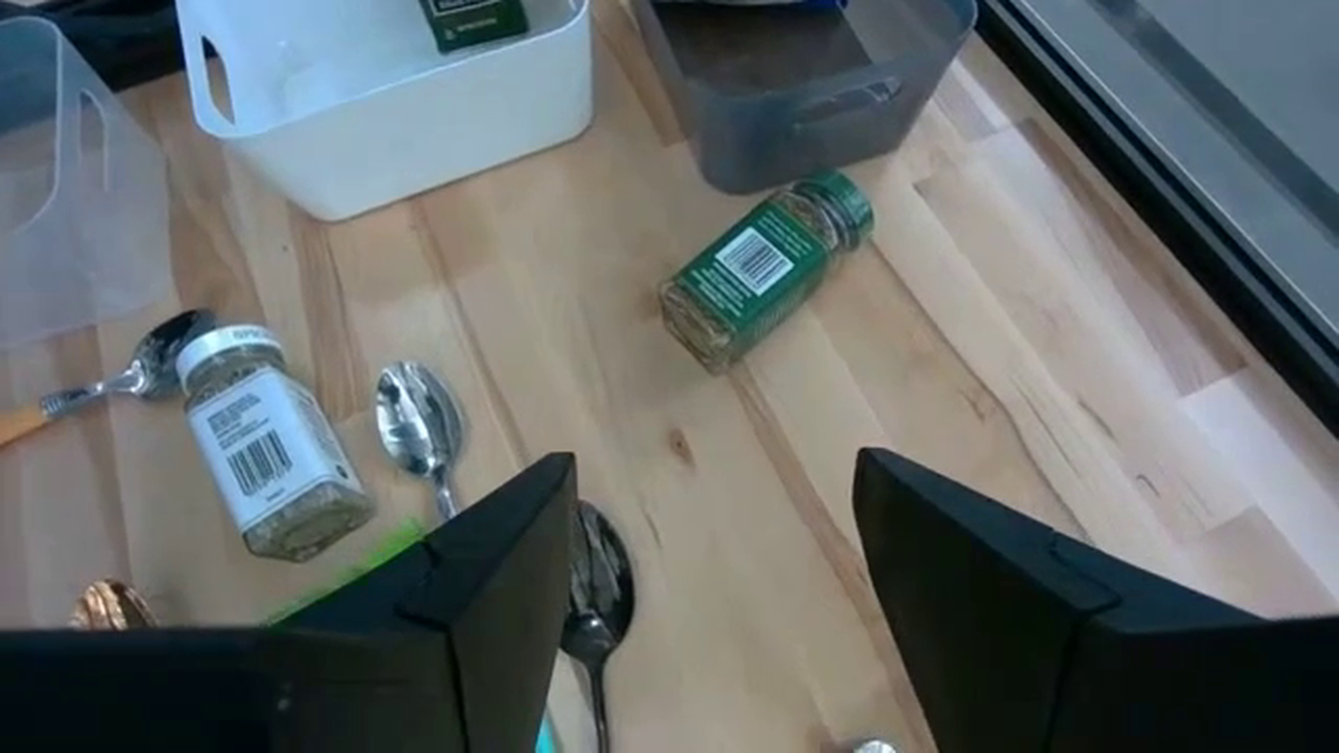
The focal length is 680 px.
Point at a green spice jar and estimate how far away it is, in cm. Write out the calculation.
Position in the image: (764, 268)
Endpoints: (681, 339), (856, 186)
Span in the image = sqrt((856 - 681)**2 + (339 - 186)**2) = 232 px
Actual span ~ 11.3 cm
Distance = focal length * actual span / span in the image = 680 * 11.3 / 232 = 33.1 cm
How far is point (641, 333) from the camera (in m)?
0.351
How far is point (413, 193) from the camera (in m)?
0.388
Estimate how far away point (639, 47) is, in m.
0.426
